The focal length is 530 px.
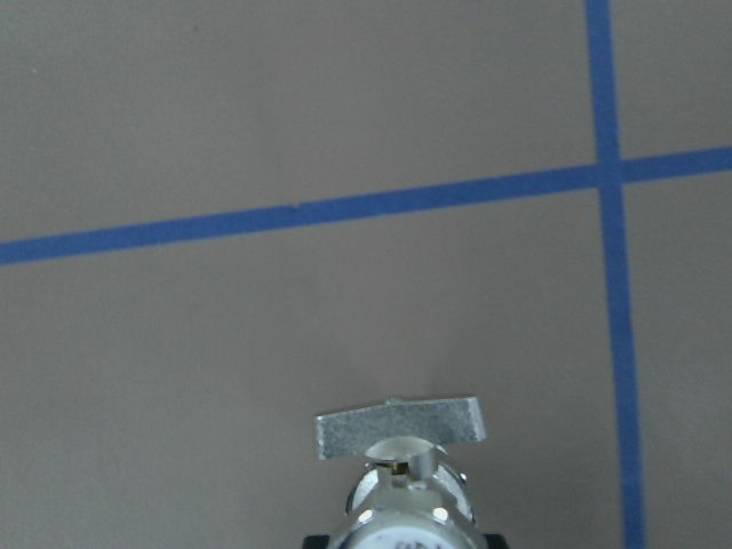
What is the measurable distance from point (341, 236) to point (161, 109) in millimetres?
108

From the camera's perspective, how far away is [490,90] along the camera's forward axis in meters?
0.255

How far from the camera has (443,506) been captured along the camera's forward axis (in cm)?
18.5

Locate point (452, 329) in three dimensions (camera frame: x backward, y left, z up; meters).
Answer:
(-0.268, -0.044, -0.027)

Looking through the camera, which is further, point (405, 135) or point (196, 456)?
point (196, 456)

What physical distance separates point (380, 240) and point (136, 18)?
16.0cm

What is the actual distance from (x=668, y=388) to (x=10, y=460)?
342mm

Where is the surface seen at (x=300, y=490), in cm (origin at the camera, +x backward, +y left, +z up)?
(-28.0, 3.5, -11.3)

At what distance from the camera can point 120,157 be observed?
26.5 cm

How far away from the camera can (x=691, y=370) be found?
0.874 ft

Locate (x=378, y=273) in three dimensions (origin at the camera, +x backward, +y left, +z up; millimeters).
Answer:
(-266, -6, 2)

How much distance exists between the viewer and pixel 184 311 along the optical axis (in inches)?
10.66

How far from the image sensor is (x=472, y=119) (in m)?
0.257

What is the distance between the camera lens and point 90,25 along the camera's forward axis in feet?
0.849

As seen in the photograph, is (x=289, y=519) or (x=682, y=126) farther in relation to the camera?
(x=289, y=519)

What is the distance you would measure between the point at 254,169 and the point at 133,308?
94 mm

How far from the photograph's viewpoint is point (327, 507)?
0.281 m

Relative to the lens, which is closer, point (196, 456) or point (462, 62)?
point (462, 62)

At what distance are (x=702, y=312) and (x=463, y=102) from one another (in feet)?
0.519

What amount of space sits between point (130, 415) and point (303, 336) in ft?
0.325

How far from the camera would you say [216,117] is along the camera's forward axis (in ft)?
0.858
